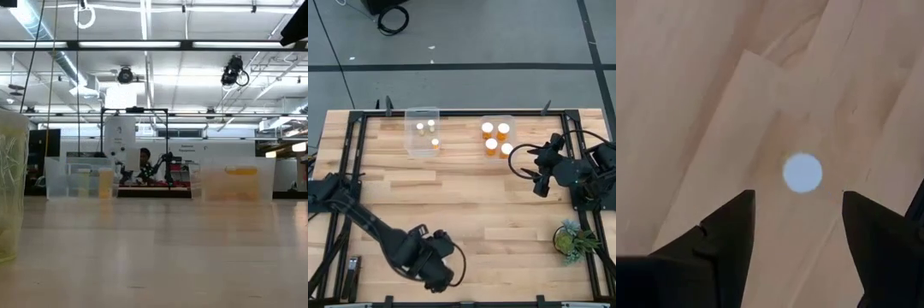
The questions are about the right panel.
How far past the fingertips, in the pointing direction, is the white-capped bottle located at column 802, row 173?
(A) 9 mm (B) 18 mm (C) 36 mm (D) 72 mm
D
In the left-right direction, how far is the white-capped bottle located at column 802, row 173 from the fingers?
right: 7 mm
